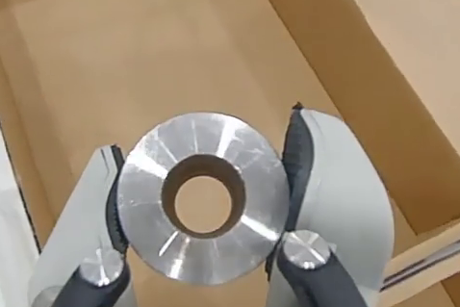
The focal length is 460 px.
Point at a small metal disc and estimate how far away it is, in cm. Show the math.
Location: (207, 144)
Edges: (202, 113), (202, 284)
Apparent size = 284 - 113 = 171 px
True size: about 4.2 cm
Depth = focal length * true size / apparent size = 460 * 4.2 / 171 = 11.3 cm
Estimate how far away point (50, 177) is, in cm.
28.3
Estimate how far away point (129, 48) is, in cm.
32.7
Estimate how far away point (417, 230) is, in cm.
28.5
